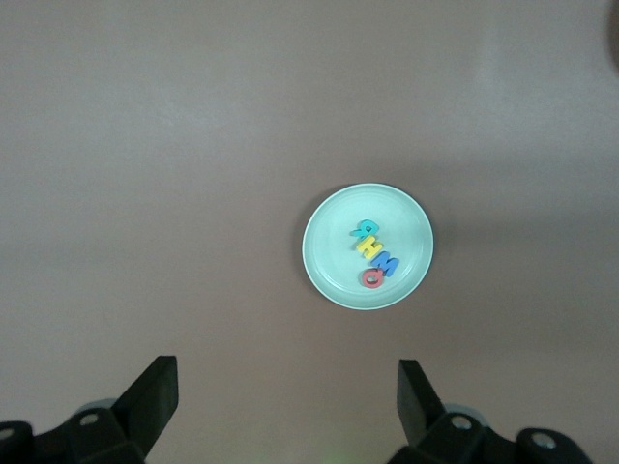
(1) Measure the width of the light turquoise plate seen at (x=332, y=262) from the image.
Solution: 201 millimetres
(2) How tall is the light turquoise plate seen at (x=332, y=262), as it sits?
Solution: 19 millimetres
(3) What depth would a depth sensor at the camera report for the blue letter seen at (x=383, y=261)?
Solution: 591 millimetres
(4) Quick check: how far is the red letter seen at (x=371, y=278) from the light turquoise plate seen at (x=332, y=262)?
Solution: 69 millimetres
